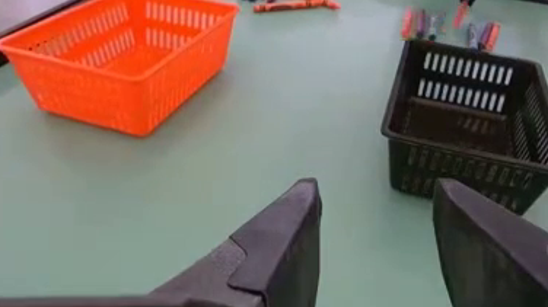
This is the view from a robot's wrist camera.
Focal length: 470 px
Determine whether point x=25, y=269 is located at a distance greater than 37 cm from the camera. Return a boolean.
false

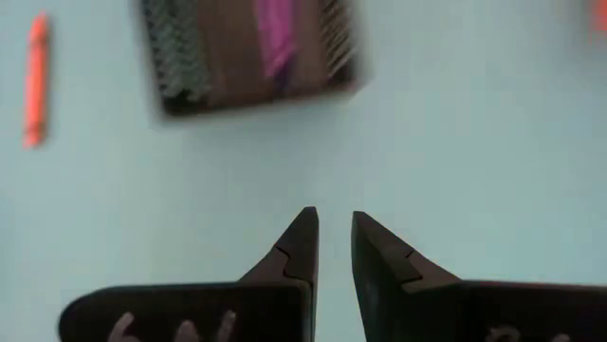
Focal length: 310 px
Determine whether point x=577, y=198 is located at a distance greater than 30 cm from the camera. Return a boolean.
false

